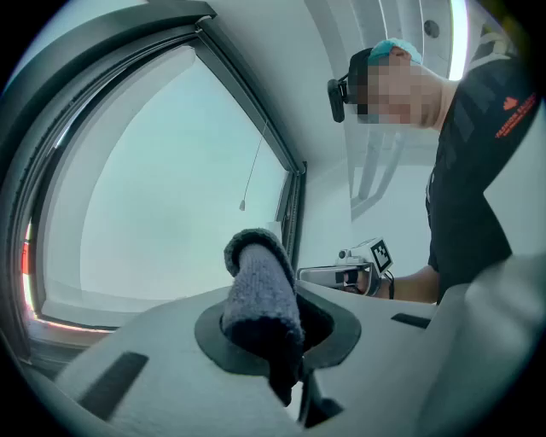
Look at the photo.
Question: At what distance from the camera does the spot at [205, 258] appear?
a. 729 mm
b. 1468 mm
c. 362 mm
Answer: c

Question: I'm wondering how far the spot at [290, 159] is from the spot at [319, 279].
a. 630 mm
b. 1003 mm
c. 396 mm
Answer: a

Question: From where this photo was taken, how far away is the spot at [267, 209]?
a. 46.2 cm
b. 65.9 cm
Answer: b

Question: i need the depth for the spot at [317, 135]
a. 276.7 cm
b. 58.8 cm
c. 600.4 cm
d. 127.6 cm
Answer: b

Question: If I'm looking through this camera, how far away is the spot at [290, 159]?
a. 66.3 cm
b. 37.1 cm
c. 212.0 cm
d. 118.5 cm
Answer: a

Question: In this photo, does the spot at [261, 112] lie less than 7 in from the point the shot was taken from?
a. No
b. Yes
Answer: a

